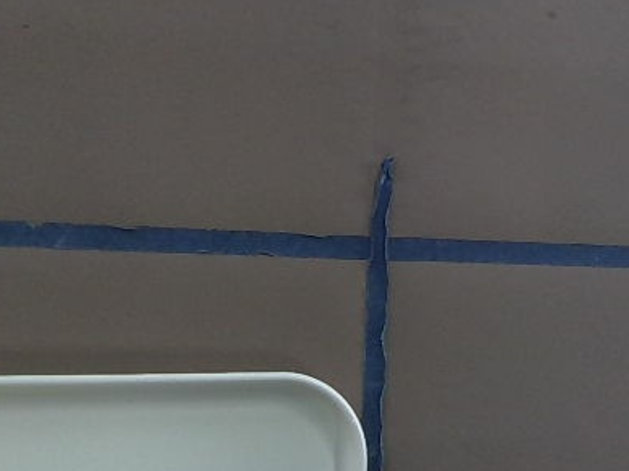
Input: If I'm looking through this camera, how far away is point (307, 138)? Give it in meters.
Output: 0.319
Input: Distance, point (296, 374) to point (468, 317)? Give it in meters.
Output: 0.079
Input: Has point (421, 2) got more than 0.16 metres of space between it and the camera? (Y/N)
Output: Y.
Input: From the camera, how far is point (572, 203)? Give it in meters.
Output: 0.332
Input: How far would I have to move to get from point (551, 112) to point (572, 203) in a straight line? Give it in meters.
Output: 0.043
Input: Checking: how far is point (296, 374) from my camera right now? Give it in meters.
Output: 0.302
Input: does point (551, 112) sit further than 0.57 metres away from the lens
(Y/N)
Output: N.
